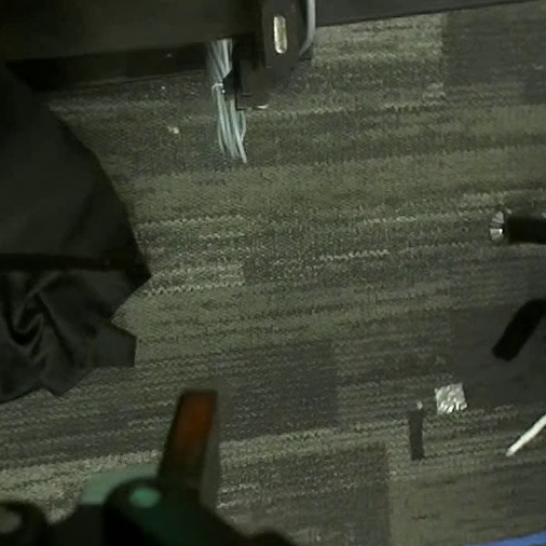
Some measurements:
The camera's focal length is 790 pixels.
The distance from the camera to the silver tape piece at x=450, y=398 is 138 cm.
